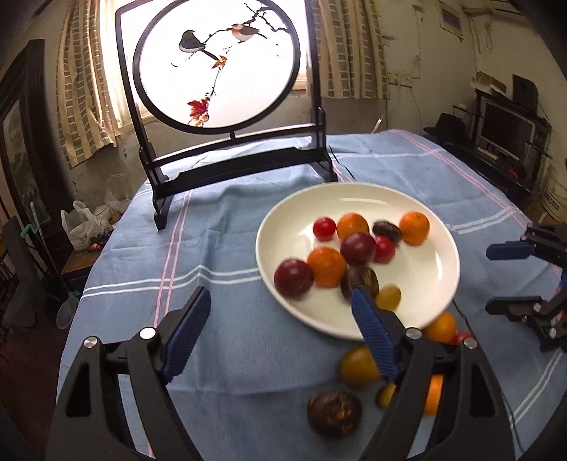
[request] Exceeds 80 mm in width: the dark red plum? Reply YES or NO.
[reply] NO
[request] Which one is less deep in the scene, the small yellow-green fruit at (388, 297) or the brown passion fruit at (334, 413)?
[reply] brown passion fruit
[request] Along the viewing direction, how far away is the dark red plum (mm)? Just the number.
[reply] 198
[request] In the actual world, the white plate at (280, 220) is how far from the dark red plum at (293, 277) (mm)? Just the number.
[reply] 116
